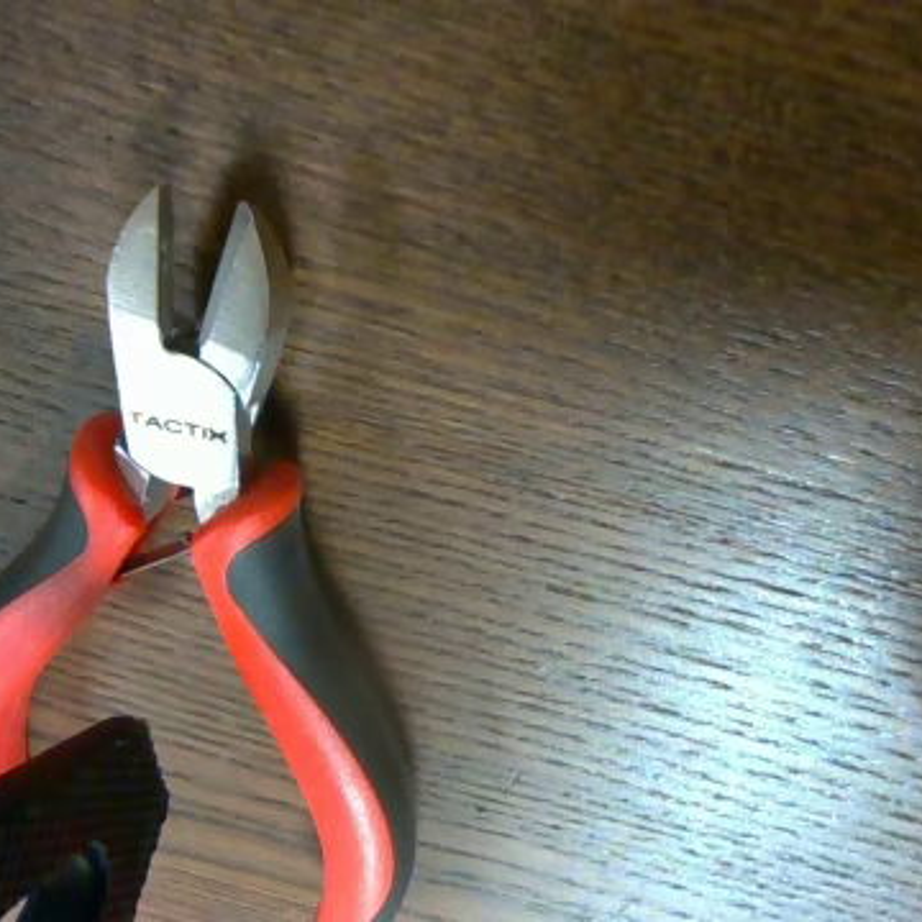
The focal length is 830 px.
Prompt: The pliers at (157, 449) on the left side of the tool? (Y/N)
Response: Y

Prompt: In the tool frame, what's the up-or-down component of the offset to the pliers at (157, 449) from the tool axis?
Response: up: 3.7cm

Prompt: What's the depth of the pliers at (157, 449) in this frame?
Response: around 8.5cm

